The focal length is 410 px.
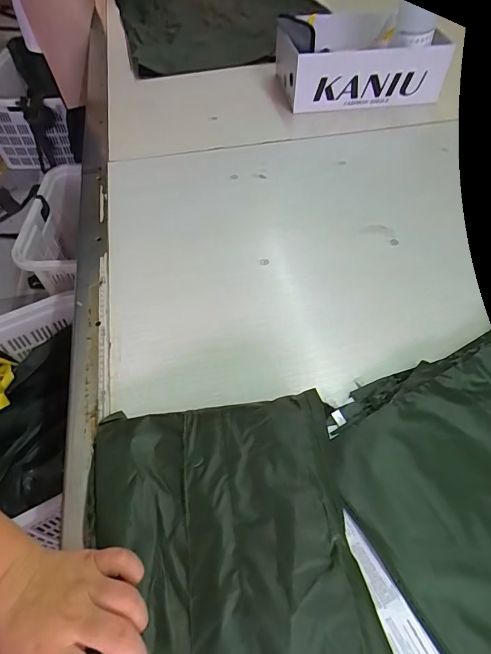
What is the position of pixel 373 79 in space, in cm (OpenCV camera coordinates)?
(31.3, -60.6, 101.4)

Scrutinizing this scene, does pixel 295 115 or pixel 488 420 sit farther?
pixel 295 115

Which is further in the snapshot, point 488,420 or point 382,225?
point 382,225

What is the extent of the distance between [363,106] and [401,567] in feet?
3.450

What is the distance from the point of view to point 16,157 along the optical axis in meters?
2.149

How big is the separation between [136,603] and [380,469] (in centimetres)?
25.4

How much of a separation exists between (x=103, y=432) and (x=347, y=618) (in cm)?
28.8

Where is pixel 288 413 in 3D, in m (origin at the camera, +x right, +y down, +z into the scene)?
(0.044, 0.088, 0.421)

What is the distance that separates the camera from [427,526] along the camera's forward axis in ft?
1.276

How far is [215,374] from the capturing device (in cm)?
51.2

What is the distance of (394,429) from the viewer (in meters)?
0.449

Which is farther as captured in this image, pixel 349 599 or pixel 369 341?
pixel 369 341

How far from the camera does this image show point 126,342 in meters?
0.559

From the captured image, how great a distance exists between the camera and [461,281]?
0.656 meters

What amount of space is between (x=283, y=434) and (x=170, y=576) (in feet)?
0.503

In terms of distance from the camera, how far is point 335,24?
1142 mm

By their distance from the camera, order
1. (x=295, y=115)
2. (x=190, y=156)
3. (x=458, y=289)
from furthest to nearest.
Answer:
(x=295, y=115) > (x=190, y=156) > (x=458, y=289)

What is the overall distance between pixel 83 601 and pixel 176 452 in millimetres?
149

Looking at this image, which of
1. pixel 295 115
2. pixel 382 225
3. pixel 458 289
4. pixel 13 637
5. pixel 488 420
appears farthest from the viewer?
pixel 295 115

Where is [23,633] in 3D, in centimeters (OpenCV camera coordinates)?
(-15.0, 20.7, 27.9)

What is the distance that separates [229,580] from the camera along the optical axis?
12.59 inches

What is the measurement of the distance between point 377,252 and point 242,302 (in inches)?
9.89

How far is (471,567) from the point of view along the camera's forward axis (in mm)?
368
